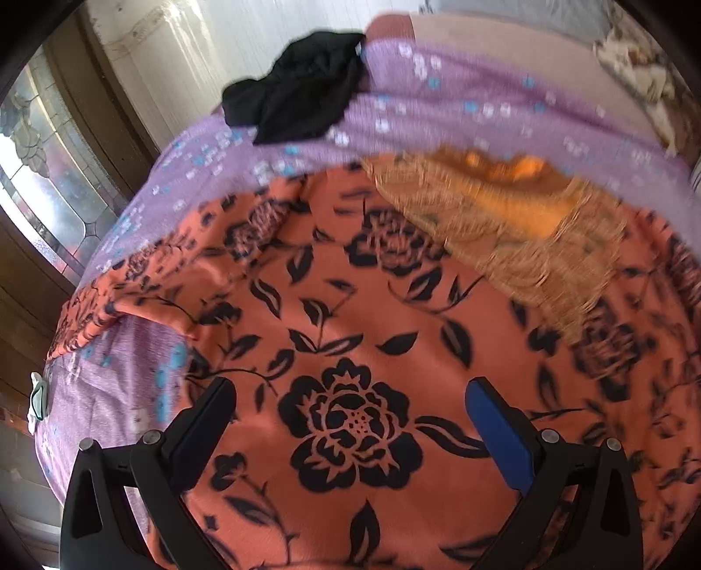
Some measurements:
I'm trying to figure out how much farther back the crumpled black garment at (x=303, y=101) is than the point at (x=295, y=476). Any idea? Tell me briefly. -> By about 230 mm.
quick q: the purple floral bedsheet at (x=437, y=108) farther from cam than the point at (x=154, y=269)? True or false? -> True
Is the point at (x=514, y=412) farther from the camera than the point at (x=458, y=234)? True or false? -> False
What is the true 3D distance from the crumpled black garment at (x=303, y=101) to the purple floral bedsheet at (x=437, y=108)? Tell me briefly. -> It's about 208 mm.
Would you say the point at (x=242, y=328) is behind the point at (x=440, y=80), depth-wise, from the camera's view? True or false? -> False
